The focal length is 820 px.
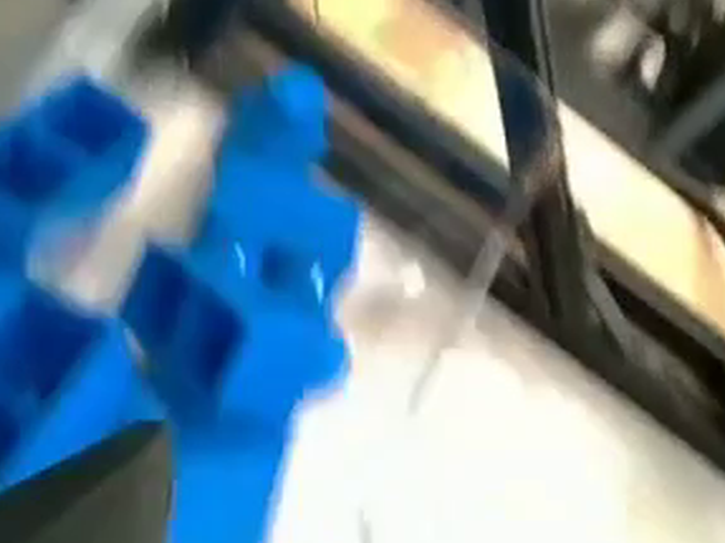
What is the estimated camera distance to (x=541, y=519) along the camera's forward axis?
1.135 feet

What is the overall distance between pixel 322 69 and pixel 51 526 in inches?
13.85

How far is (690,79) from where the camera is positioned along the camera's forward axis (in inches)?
71.29

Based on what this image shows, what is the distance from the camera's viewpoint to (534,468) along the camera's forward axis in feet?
1.180

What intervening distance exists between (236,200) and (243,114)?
63 millimetres

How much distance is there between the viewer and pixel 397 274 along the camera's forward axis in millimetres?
392

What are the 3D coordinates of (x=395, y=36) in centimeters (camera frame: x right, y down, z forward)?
(1.7, -12.0, 43.2)

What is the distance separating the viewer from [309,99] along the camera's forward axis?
13.51 inches

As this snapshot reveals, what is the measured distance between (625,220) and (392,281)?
0.614ft

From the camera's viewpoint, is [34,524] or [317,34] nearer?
[34,524]

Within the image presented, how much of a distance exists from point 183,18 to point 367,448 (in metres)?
0.191

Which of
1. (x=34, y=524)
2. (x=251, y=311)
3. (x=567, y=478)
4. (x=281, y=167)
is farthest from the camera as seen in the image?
(x=567, y=478)

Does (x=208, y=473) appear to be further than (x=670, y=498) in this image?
No

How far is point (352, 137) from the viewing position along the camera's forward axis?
40.3 centimetres

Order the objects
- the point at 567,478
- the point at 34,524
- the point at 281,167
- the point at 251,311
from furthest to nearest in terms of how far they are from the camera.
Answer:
1. the point at 567,478
2. the point at 281,167
3. the point at 251,311
4. the point at 34,524

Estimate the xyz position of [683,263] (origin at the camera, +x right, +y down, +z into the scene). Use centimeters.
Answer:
(19.7, -0.4, 49.9)

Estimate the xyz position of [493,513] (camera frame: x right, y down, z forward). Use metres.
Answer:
(0.055, 0.101, 0.336)

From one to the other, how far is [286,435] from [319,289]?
4.9 centimetres

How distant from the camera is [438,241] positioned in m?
0.410

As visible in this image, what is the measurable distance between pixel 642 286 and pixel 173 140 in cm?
25.1

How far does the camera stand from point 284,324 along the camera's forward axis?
0.242 meters

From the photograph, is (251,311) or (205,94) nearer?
(251,311)

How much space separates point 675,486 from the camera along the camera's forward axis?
1.289 ft
